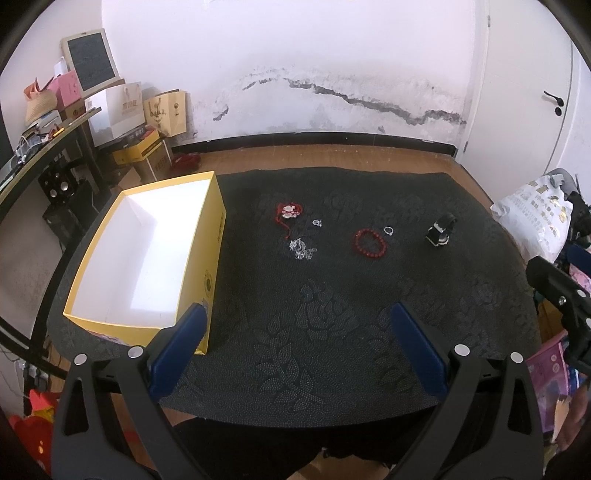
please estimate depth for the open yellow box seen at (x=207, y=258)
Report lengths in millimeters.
~331 millimeters
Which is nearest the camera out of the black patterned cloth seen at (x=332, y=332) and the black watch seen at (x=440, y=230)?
The black patterned cloth
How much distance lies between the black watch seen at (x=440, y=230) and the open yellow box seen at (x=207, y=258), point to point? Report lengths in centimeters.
~41.4 centimeters
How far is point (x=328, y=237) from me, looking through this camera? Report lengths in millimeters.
~425 millimeters
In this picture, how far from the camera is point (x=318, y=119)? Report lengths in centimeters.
~151.0 centimeters
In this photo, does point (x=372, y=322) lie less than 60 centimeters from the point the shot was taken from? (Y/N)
Y
